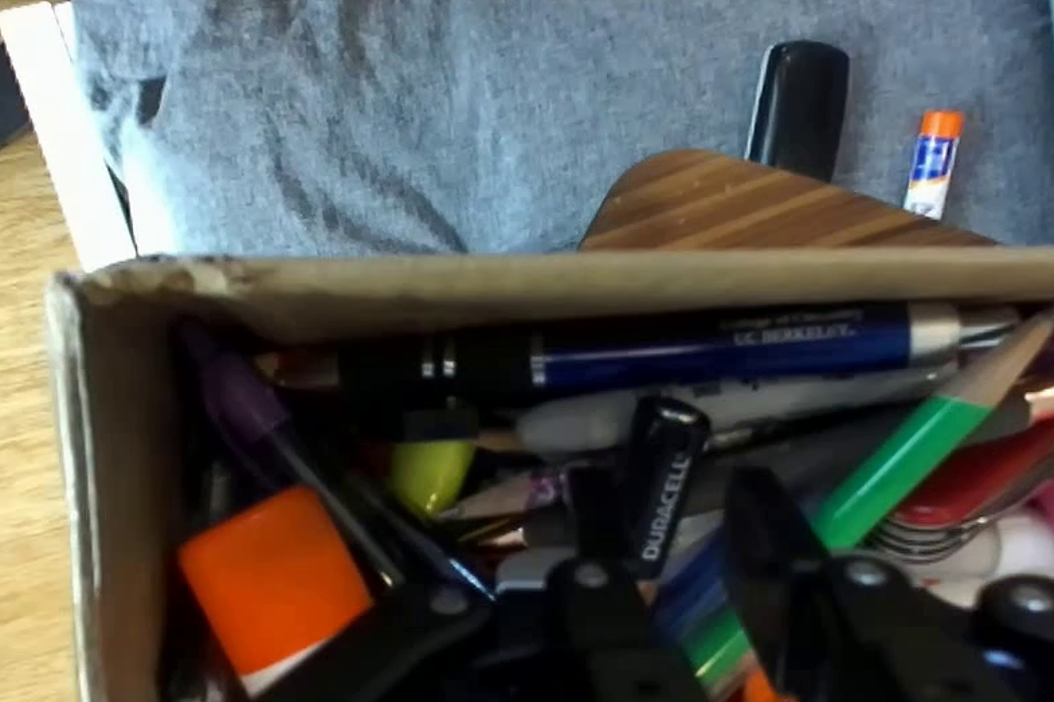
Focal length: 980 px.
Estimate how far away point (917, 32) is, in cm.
71.7
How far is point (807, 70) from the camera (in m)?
0.686
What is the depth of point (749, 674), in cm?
20.2
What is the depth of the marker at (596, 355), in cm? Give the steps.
Actual size ≈ 13.5 cm
Endpoints: (273, 379), (1010, 325)
Size in pixels = sqrt((1010 - 273)^2 + (379 - 325)^2) = 739 px
Depth = focal length * actual size / size in pixels = 980 * 13.5 / 739 = 17.9 cm
